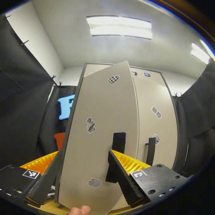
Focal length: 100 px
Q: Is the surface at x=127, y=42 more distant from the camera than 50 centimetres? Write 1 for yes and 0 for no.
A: 1
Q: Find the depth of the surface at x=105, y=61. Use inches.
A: 74.6 inches, roughly.
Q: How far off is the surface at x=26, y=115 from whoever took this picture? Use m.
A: Maybe 0.483 metres.
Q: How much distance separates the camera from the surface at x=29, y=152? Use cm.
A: About 44.4 centimetres from the camera.
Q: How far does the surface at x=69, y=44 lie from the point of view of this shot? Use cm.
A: The camera is 133.5 centimetres from the surface at x=69, y=44.
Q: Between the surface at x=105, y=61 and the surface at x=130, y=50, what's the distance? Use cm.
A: I get 64.7 centimetres.
